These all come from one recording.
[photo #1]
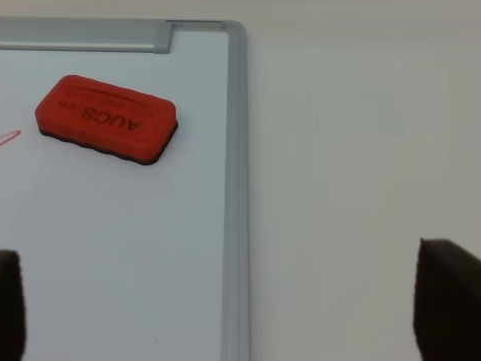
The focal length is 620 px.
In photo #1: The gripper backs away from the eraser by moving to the right.
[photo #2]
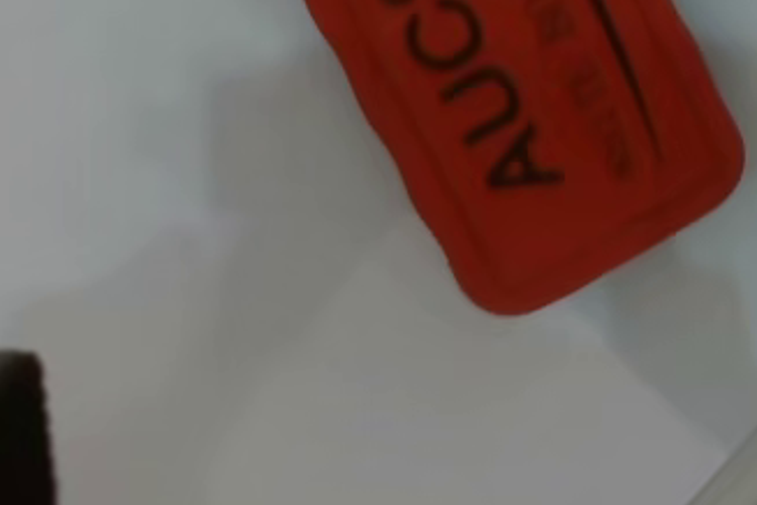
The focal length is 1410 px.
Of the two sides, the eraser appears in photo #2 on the right.
